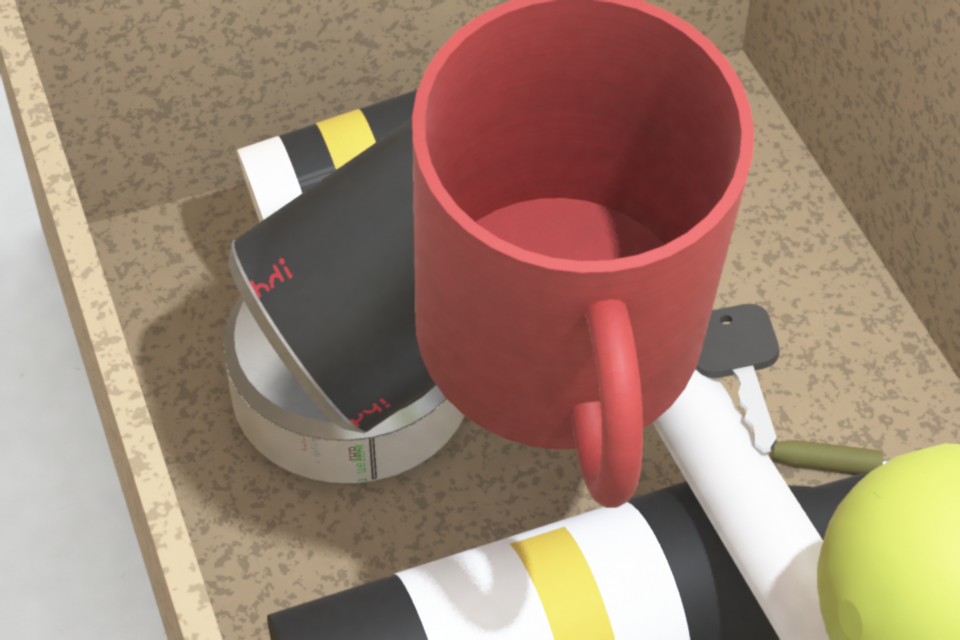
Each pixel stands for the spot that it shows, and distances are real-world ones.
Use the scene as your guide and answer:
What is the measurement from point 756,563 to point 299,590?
16.6 centimetres

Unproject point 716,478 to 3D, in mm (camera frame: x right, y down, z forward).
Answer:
(69, 46, 556)

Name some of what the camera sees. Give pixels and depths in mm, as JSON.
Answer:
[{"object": "key", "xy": [741, 360], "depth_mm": 583}, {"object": "mug", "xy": [576, 181], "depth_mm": 549}]

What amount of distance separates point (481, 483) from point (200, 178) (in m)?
0.172

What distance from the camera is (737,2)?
761mm

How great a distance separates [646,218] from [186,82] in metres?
0.215

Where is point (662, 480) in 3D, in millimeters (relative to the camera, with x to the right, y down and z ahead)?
(63, 55, 653)

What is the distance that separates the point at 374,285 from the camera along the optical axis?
565 mm

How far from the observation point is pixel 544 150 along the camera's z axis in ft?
1.756

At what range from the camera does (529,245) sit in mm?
549

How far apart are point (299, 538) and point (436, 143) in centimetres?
19.6

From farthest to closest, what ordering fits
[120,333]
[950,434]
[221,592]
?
1. [950,434]
2. [221,592]
3. [120,333]

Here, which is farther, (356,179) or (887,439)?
(887,439)

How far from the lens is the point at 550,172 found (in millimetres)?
545

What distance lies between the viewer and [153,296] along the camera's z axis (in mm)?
702

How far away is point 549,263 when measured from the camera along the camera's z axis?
0.439 metres

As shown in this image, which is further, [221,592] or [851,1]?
[851,1]

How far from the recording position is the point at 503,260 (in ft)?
1.453
